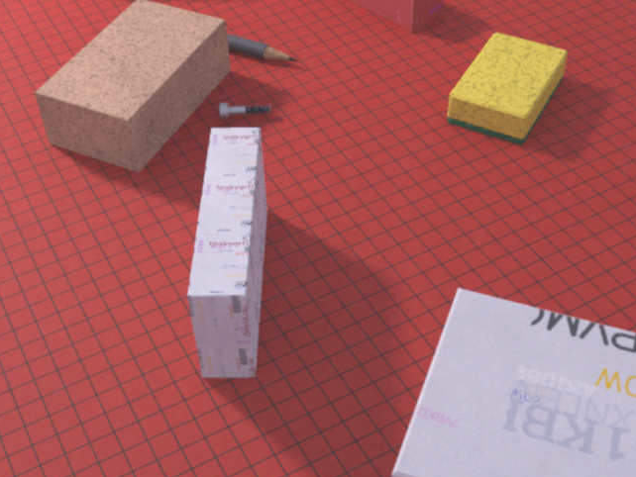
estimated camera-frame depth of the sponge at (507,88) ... 84.6 centimeters
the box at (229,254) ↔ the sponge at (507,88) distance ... 33.9 centimeters
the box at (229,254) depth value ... 63.7 centimeters
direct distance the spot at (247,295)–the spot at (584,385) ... 40.8 centimeters
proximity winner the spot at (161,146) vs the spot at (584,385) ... the spot at (584,385)
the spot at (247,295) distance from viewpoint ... 62.1 centimeters
